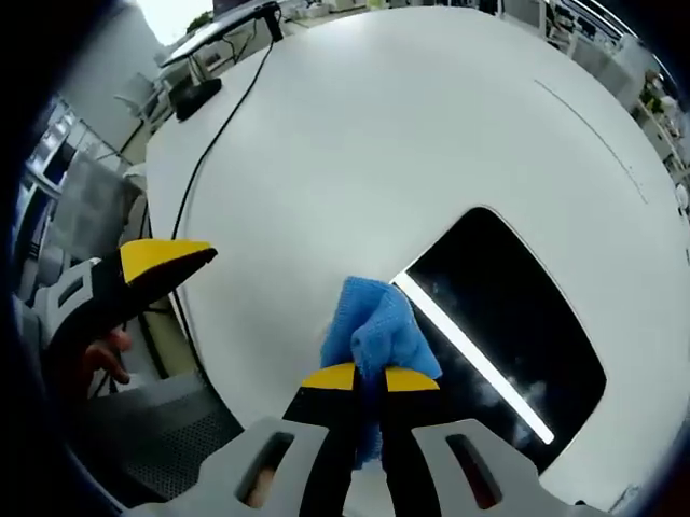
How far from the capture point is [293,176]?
0.173 meters

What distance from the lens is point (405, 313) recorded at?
0.352ft

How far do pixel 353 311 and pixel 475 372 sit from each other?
0.292 ft

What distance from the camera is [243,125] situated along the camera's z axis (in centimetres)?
20.5

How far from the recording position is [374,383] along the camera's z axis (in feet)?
0.313

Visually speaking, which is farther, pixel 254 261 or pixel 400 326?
pixel 254 261

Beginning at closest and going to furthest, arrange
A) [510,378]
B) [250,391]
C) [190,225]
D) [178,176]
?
[510,378] < [250,391] < [190,225] < [178,176]

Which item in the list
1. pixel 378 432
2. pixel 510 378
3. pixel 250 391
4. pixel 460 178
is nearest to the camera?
pixel 378 432

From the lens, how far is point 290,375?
0.135m

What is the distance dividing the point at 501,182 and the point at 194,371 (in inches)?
11.97

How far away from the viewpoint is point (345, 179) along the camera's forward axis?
166mm

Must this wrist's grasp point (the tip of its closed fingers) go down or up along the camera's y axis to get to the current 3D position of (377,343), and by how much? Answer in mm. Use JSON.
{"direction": "up", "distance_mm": 18}

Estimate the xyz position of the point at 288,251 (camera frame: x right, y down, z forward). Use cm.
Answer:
(-5.0, -0.8, 15.7)

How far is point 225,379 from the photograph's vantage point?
0.453 ft

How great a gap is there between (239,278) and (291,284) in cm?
4.5

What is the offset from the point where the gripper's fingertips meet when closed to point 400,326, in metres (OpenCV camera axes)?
(0.008, -0.025, -0.023)

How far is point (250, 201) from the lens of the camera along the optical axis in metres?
0.172

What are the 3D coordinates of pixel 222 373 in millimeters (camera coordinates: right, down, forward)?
(-107, 87, 139)

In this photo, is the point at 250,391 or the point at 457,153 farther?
the point at 457,153

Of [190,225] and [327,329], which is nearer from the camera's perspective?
[327,329]

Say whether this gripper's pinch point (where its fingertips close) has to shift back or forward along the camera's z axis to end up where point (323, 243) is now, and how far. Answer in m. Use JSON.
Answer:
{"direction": "forward", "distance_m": 0.027}

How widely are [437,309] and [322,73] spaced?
0.993 ft

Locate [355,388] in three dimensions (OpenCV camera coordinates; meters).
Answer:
(-0.002, 0.053, 0.085)

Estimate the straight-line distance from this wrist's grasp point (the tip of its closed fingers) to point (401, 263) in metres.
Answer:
0.060

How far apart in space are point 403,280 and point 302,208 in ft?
0.298

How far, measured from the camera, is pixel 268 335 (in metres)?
0.143

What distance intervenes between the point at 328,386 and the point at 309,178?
15.0 cm
